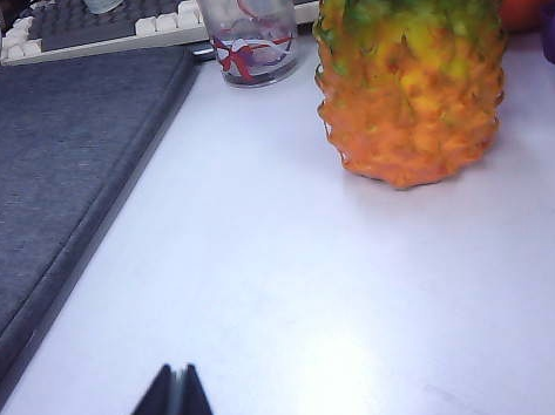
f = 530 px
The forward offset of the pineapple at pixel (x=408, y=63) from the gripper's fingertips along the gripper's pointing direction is 183mm.
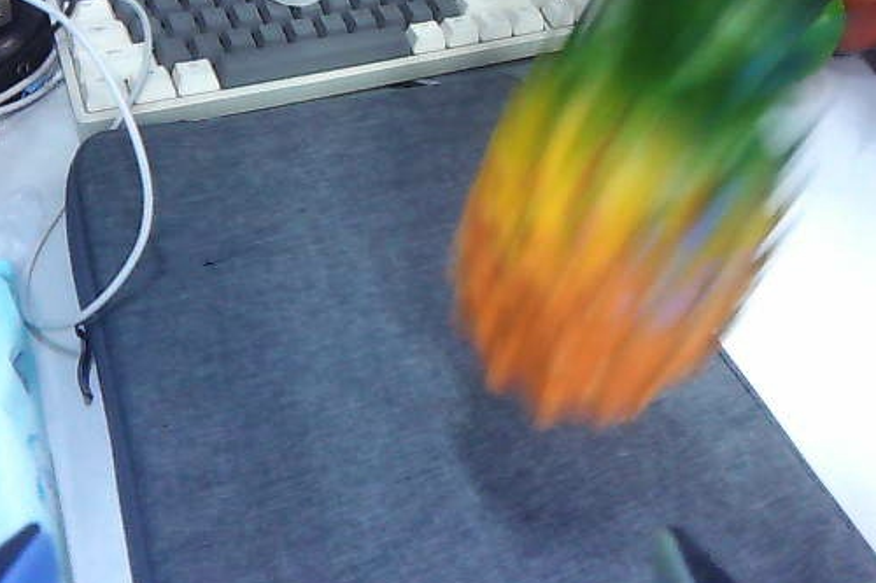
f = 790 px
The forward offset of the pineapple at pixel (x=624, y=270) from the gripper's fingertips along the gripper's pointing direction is 124mm.
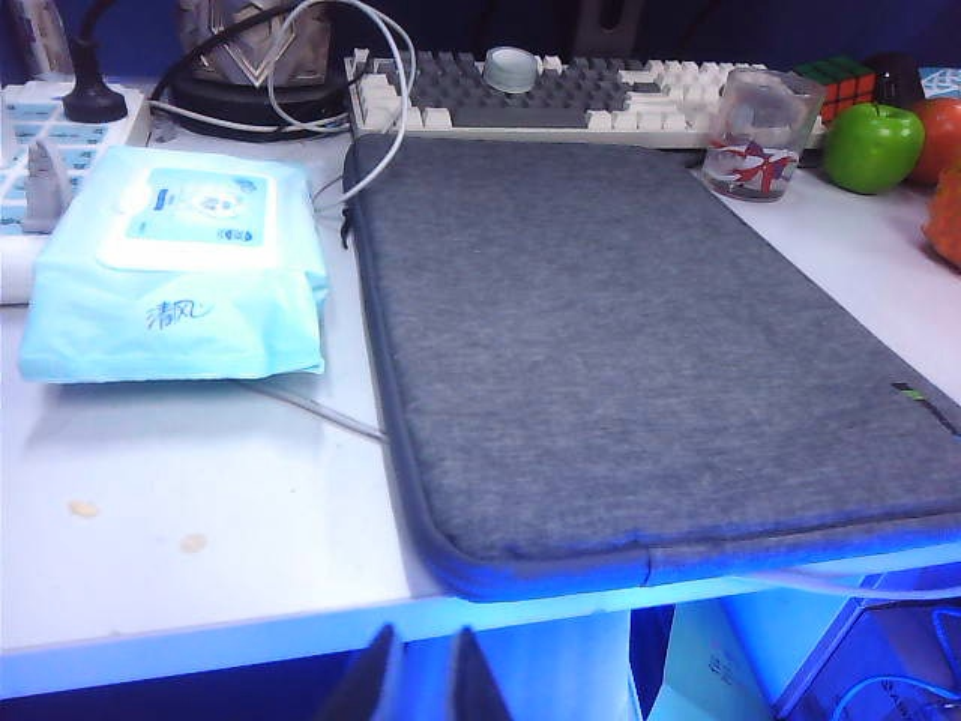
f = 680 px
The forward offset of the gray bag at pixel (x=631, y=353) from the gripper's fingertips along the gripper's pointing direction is 228mm.
